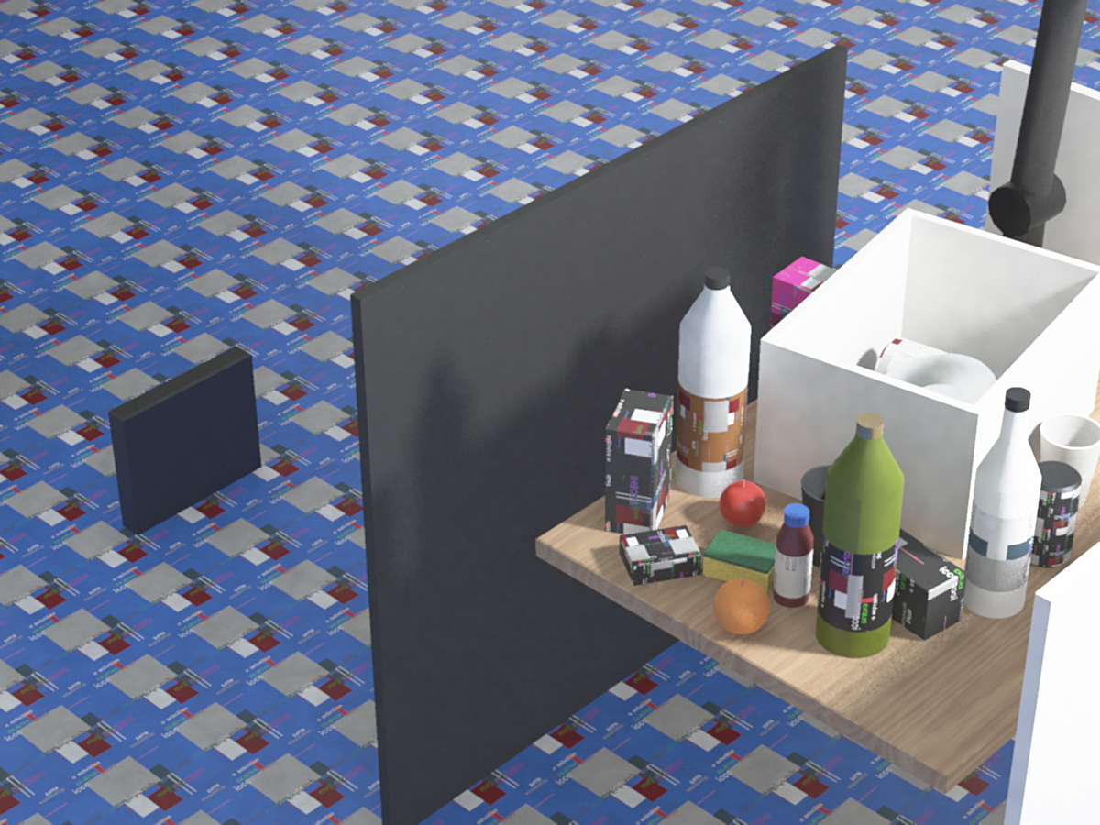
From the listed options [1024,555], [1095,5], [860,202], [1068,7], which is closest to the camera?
[1024,555]

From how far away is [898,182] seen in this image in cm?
531.7

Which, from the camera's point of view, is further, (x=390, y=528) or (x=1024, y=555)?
(x=390, y=528)

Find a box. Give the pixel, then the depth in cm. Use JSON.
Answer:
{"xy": [660, 555], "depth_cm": 298.4}

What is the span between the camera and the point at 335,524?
14.093 feet

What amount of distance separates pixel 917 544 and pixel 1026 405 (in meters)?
0.243

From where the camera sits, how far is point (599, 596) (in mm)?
3791

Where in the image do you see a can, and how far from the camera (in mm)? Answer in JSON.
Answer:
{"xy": [1055, 514], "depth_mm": 2957}

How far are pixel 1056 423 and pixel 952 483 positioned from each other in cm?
21.7

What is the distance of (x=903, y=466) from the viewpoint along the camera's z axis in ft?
9.856

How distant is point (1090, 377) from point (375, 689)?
1.097 m

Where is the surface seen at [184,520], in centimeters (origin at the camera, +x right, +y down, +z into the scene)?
(-64.9, 19.1, 430.9)

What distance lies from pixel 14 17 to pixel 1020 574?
3.855 m

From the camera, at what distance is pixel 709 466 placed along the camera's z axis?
310.5 centimetres

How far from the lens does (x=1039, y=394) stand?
3.071 m

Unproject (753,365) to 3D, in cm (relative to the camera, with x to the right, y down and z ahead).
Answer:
(32.4, -7.5, 385.9)

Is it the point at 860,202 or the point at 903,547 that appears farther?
the point at 860,202

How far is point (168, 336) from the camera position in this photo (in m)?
4.812

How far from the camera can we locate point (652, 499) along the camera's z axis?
9.927ft
